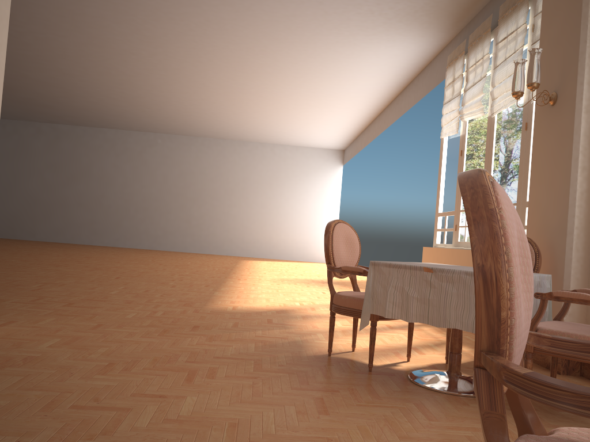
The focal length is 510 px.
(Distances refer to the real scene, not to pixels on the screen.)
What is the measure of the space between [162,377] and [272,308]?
2888 millimetres

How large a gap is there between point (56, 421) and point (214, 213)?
15789mm

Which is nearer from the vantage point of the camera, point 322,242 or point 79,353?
point 79,353

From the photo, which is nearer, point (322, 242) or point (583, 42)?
point (583, 42)

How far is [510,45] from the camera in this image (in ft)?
18.2

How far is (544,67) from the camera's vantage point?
394cm

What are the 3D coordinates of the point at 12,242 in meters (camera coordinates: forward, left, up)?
(15.23, 8.42, -0.44)

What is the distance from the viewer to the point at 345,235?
359 centimetres

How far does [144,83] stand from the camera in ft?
38.0

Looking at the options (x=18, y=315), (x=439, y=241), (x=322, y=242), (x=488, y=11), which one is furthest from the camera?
(x=322, y=242)

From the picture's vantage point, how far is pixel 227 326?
4252 millimetres

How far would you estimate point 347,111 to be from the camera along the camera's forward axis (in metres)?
12.6

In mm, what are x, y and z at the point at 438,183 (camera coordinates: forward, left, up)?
(7604, -2140, 646)

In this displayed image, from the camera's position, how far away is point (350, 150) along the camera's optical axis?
16.6 m

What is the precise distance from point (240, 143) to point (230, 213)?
8.07 feet

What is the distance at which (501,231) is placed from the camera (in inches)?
31.2

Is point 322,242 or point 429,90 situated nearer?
point 429,90

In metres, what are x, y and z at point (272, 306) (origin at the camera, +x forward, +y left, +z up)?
(5.67, 0.25, -0.88)

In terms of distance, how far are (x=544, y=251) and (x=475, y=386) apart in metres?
3.29

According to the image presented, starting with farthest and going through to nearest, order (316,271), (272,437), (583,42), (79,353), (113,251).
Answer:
(113,251)
(316,271)
(583,42)
(79,353)
(272,437)

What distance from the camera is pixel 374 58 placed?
350 inches

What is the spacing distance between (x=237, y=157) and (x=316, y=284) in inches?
378

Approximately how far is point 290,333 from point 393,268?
5.07 feet
